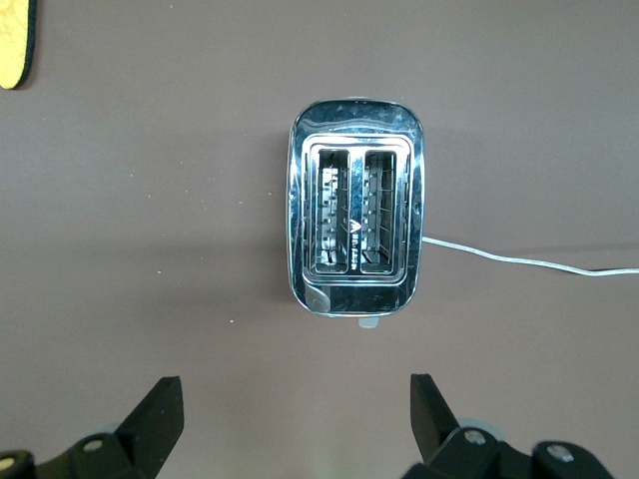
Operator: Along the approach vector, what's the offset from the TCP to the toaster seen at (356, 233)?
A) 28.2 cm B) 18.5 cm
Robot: A
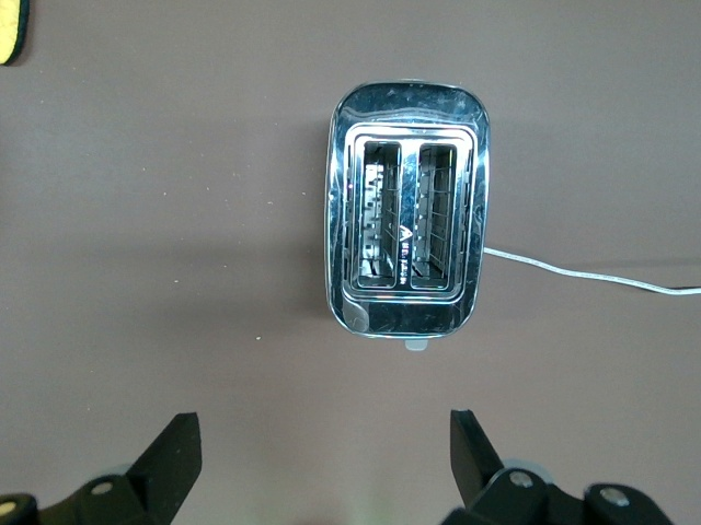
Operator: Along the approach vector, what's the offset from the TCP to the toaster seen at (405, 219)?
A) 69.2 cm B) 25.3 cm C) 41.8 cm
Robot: B
